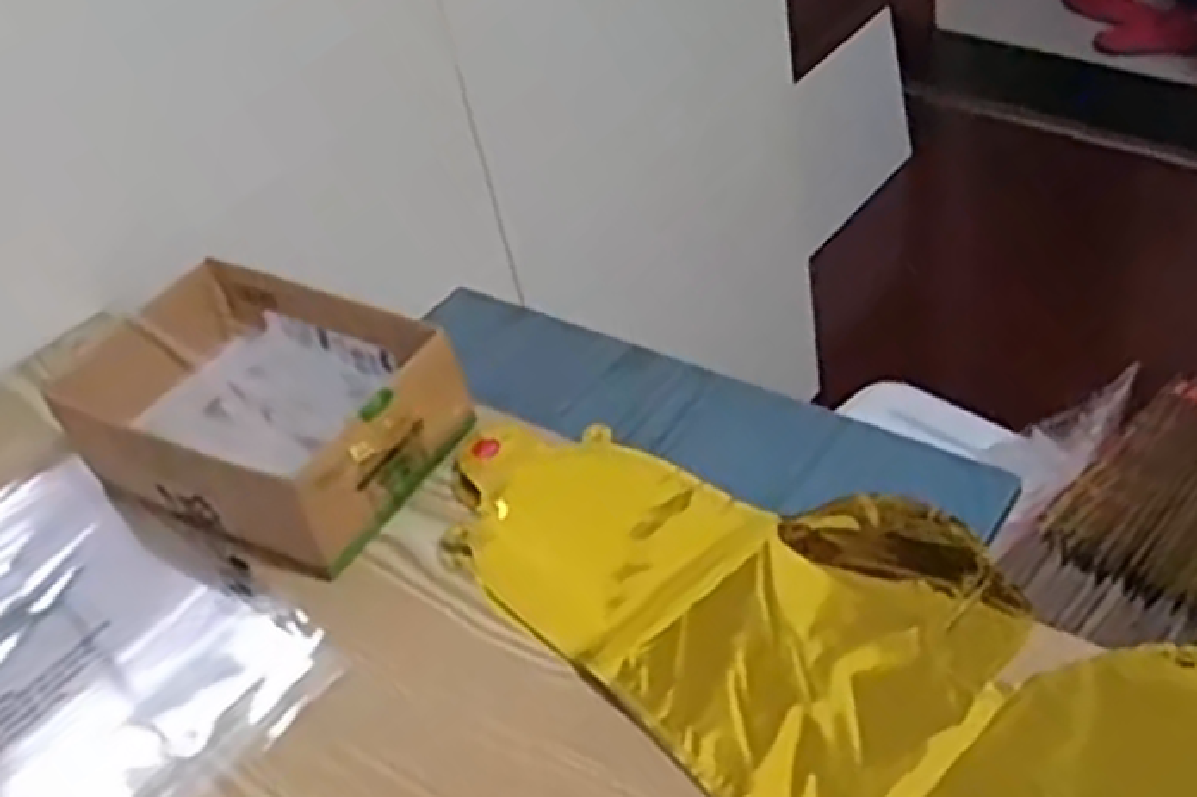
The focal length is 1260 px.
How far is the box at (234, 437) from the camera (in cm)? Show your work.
Endpoints: (99, 338), (431, 473)
True span ≈ 19.3 cm
Span in pixels = √((431 − 99)² + (473 − 338)²) = 358 px
Depth = focal length × true span / span in pixels = 1260 × 19.3 / 358 = 67.9 cm
